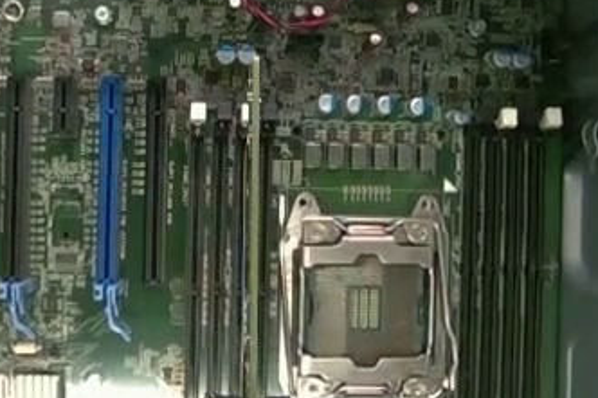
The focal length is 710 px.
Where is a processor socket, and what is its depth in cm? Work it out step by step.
Position in the image: (368, 330)
Edges: (282, 303), (451, 307)
Size in the image = √((451 − 282)² + (307 − 303)²) = 169 px
Real size ≈ 7.6 cm
Depth = focal length × real size ÷ size in the image = 710 × 7.6 ÷ 169 = 31.9 cm
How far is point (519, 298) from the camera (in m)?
0.322
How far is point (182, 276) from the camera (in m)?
0.319
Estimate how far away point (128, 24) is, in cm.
31.9
